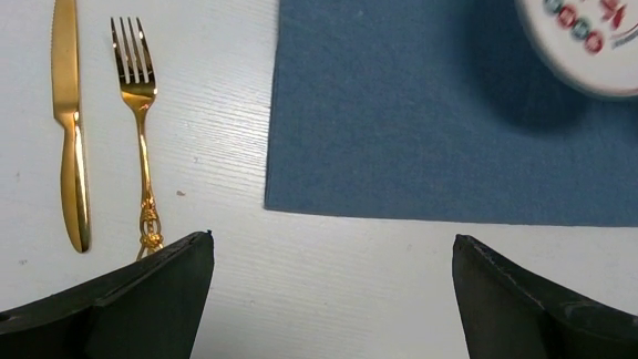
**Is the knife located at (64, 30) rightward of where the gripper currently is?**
no

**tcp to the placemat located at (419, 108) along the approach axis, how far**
approximately 23.3 centimetres

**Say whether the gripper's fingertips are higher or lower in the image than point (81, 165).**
lower

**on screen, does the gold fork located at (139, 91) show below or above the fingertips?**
above

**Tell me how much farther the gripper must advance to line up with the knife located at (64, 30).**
approximately 22.4 centimetres

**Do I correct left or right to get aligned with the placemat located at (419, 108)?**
right

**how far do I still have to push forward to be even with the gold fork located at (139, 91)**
approximately 19.7 centimetres

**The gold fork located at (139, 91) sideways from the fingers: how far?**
left 16.0 centimetres

